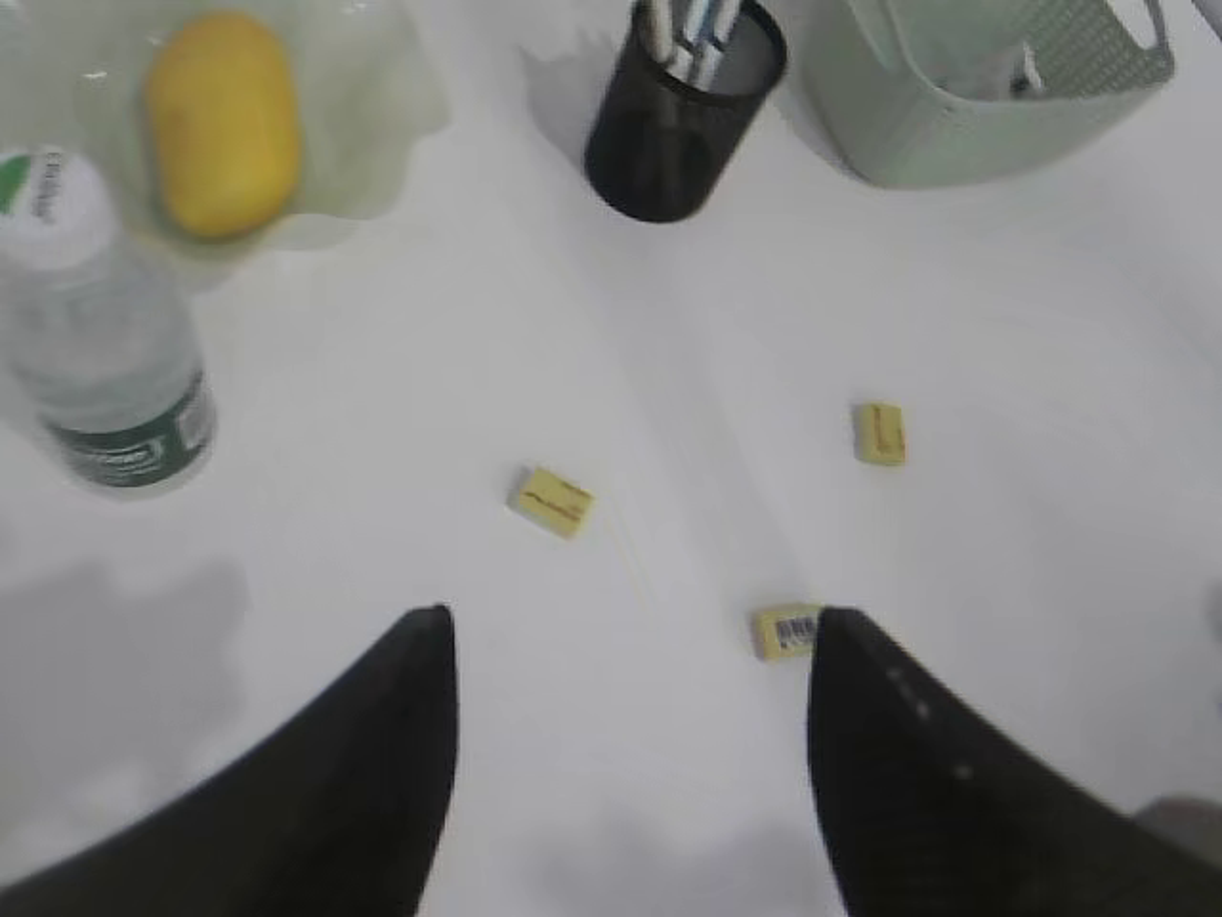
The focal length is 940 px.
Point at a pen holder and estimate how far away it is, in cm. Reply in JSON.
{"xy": [663, 138], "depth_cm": 47.3}
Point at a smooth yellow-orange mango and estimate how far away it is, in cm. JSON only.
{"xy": [218, 86], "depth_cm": 42.1}
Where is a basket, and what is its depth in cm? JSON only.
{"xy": [881, 56], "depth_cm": 52.2}
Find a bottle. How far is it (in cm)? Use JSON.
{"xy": [100, 344], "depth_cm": 29.7}
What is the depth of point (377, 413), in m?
0.438
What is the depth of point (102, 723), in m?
0.358
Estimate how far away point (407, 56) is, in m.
0.468
